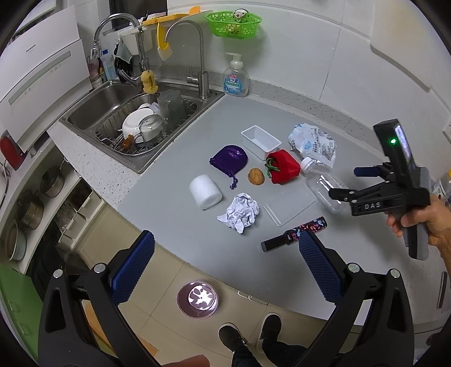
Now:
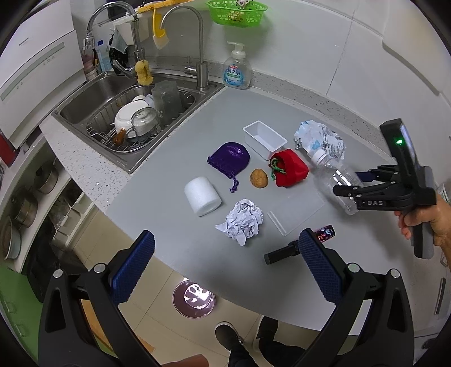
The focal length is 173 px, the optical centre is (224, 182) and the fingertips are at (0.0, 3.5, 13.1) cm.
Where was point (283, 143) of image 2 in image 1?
[277, 145]
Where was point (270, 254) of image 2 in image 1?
[266, 242]
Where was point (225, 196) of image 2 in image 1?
[226, 191]
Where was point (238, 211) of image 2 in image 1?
[237, 203]
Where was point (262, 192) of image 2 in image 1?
[259, 188]
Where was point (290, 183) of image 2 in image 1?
[284, 179]
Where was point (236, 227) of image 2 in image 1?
[235, 217]
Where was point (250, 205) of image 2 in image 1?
[247, 197]
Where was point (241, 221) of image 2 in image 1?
[239, 211]
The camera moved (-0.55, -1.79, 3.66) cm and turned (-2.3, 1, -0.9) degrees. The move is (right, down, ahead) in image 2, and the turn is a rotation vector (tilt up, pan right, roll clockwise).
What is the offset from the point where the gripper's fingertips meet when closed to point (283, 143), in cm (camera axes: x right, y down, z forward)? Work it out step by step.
In image 1: (277, 145)
Lens distortion: small
With the camera's turn undone = (277, 145) rotated by (2.3, -1, 0.9) degrees = (275, 139)
Disparity in x = 275 − 283 = -8 px, too small to triangulate
Estimated depth ≈ 31.4 cm
Right of the camera ≈ 11.2 cm
Down from the camera ≈ -7.5 cm
Offset = (right, down, depth) − fingertips = (11.2, -7.5, 31.4) − (0.0, 3.5, 13.1) = (11.2, -11.0, 18.3) cm
Between the fingers? no
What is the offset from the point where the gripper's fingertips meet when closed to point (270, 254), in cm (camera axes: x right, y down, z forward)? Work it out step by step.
In image 1: (266, 242)
Lens distortion: too large to triangulate
Estimated depth ≈ 22.4 cm
Right of the camera ≈ 6.5 cm
Down from the camera ≈ 10.1 cm
Offset = (right, down, depth) − fingertips = (6.5, 10.1, 22.4) − (0.0, 3.5, 13.1) = (6.5, 6.6, 9.3) cm
Between the fingers? no
